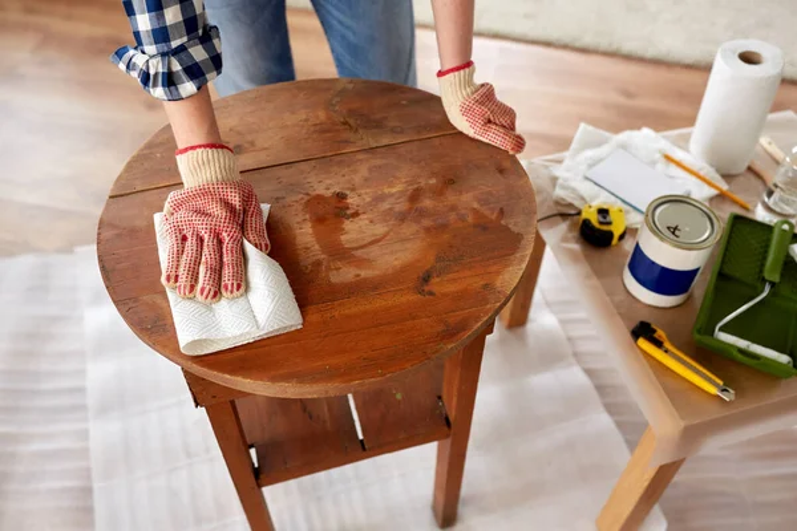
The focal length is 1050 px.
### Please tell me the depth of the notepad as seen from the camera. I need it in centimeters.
Depth: 146 centimeters.

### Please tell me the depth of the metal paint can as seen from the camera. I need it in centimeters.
Depth: 123 centimeters.

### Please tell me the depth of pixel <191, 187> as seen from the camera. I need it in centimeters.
Depth: 116 centimeters.

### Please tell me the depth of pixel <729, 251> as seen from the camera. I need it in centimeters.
Depth: 129 centimeters.

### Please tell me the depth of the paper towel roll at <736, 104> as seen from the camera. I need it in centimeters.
Depth: 142 centimeters.

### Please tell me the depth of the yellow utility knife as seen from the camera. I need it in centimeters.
Depth: 123 centimeters.

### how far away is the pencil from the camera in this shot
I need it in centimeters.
Estimated at 144 centimeters.

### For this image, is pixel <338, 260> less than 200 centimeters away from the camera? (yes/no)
yes

